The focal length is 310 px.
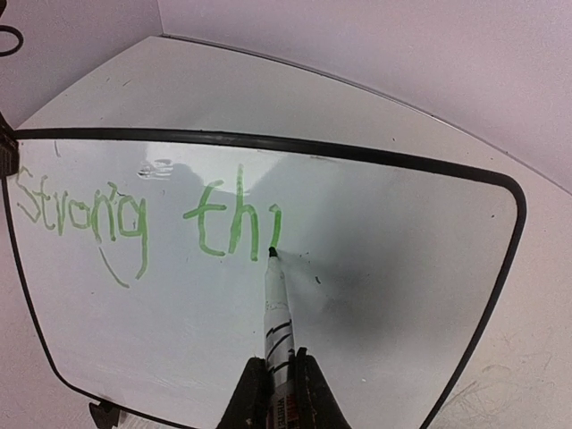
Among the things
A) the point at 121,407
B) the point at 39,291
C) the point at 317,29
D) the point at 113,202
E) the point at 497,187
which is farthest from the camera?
the point at 317,29

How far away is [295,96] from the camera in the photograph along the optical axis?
470 millimetres

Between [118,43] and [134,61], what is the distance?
0.105 m

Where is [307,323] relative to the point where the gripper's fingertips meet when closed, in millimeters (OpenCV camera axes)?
(11, 3, 54)

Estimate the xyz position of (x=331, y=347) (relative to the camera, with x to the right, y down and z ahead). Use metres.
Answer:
(0.027, 0.069, 0.151)

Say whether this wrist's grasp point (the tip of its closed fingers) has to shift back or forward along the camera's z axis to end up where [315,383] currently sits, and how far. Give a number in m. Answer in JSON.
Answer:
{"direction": "back", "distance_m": 0.020}

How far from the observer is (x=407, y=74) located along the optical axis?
0.461 metres

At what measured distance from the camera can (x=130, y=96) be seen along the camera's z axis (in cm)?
48.6

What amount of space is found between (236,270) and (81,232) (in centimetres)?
9.1

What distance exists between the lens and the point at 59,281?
0.522ft

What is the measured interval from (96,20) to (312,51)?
49.2 cm

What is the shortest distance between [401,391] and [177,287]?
0.146 meters

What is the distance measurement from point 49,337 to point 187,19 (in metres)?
0.722

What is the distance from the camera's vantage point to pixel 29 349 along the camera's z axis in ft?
0.772

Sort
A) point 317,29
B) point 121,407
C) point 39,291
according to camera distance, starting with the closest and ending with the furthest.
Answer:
point 39,291, point 121,407, point 317,29

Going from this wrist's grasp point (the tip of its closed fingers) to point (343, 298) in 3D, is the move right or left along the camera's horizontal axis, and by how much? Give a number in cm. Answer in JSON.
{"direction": "right", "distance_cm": 2.8}

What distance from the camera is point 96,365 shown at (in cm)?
17.9

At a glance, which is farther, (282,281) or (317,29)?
(317,29)

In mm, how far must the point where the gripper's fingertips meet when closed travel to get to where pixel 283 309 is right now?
24

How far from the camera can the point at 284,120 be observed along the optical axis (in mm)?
434

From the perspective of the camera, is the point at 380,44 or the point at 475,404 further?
the point at 380,44

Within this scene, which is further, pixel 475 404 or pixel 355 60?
pixel 355 60

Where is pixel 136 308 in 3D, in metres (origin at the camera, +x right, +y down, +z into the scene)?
(-0.082, 0.053, 0.158)

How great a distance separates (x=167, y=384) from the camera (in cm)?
17.5

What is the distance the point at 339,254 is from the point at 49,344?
0.747 ft

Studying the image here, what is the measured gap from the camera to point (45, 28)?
1.369 ft

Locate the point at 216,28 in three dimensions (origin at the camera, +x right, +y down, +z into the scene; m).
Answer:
(-0.143, -0.425, 0.600)
